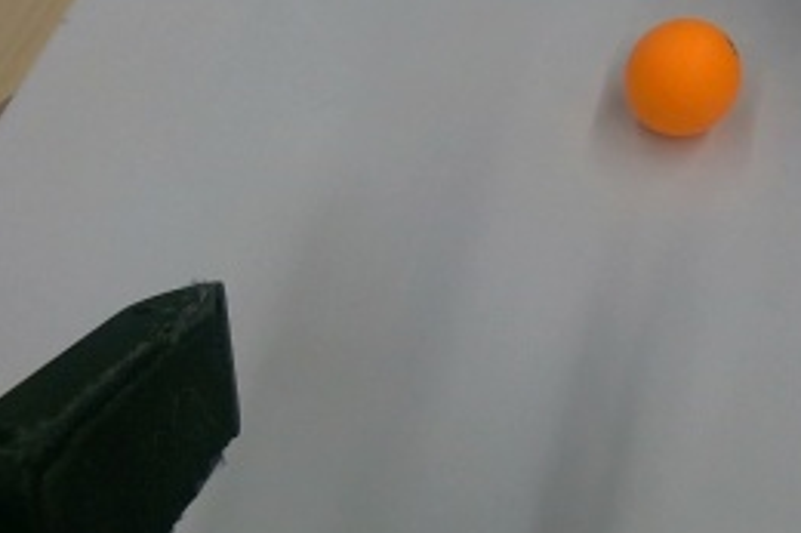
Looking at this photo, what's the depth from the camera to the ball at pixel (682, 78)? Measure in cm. roughly 22.3 centimeters
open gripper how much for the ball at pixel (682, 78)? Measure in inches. roughly 1.5 inches
